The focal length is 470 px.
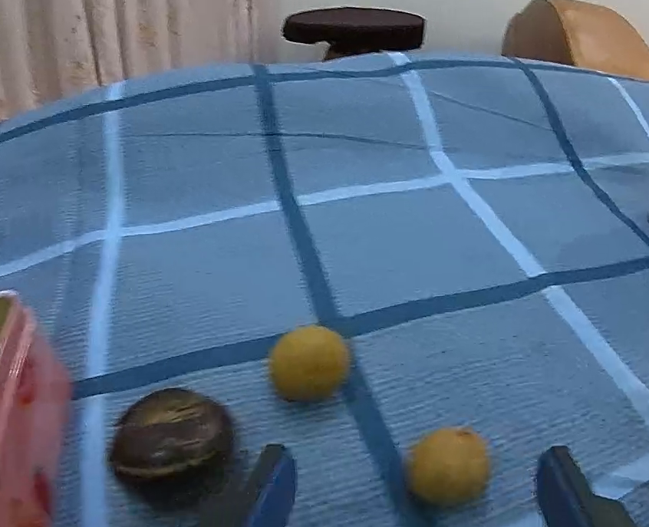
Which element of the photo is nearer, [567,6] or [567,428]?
[567,428]

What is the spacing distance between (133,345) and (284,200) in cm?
12.5

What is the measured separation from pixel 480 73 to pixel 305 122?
0.141 metres

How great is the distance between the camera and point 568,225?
255mm

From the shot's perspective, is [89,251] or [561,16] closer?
[89,251]

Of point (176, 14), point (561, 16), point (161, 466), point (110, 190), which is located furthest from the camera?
point (176, 14)

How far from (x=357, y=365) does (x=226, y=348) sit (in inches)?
2.15

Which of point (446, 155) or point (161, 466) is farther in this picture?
point (446, 155)

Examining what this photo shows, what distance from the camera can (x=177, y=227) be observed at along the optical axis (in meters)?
0.259

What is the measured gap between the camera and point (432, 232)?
0.810 feet

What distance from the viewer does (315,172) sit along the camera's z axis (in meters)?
0.291

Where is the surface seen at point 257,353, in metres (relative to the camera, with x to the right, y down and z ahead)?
(-0.028, 0.035, 0.187)

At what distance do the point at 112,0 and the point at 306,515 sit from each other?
1.521m

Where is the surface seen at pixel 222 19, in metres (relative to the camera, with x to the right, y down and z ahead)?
(-0.487, -1.074, 1.853)

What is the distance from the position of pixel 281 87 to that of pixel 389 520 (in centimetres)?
27.1

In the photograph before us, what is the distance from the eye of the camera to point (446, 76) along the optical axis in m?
0.324

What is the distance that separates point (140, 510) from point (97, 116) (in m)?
0.254

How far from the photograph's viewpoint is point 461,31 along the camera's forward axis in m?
2.170

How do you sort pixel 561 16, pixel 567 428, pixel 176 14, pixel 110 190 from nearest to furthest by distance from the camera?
1. pixel 567 428
2. pixel 110 190
3. pixel 561 16
4. pixel 176 14

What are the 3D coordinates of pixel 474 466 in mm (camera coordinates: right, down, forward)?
(43, 59, 123)

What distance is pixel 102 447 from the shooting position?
153 mm

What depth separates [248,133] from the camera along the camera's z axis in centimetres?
29.7

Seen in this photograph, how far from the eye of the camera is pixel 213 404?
0.144 m
